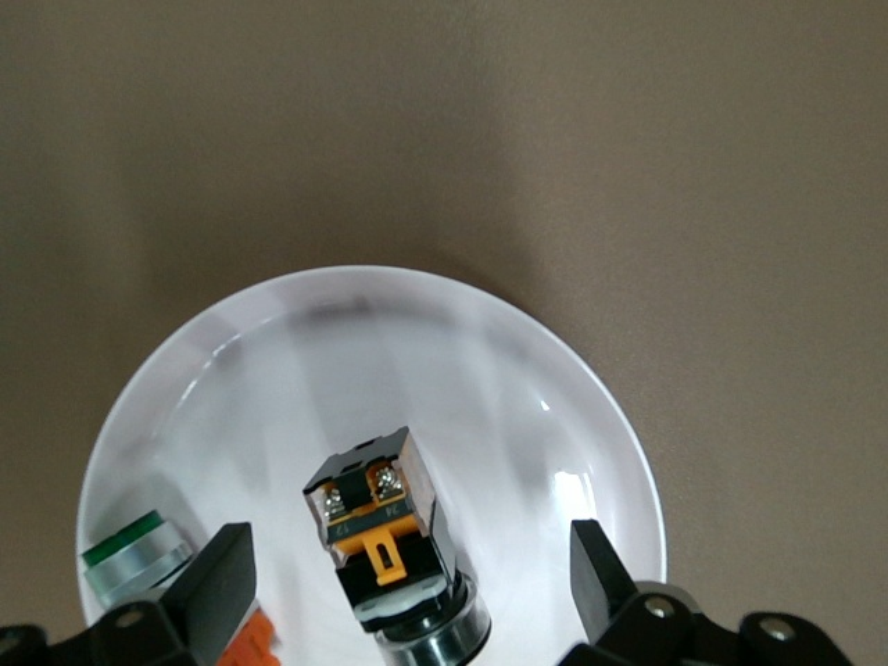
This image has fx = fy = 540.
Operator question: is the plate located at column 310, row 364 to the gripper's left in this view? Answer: Yes
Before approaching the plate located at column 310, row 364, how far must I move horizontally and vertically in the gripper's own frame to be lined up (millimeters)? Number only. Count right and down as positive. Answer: [-33, -49]
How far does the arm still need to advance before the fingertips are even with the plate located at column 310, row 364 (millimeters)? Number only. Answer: 14
